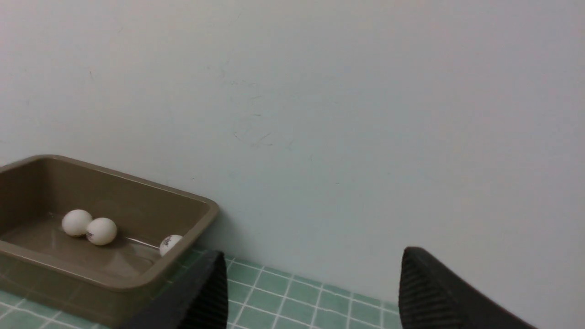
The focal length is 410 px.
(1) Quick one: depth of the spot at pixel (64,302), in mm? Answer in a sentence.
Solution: The camera sees the spot at pixel (64,302) at a depth of 479 mm.
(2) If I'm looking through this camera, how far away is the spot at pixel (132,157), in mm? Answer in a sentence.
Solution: Relative to the camera, the spot at pixel (132,157) sits at a depth of 634 mm.
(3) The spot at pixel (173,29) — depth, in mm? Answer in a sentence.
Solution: The distance from the camera to the spot at pixel (173,29) is 551 mm.
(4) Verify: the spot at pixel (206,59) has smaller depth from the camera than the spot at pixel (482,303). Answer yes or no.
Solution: no
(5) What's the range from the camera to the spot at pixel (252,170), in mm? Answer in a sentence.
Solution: The spot at pixel (252,170) lies at roughly 604 mm from the camera.
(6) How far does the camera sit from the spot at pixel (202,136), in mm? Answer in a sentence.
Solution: The spot at pixel (202,136) has a depth from the camera of 601 mm.
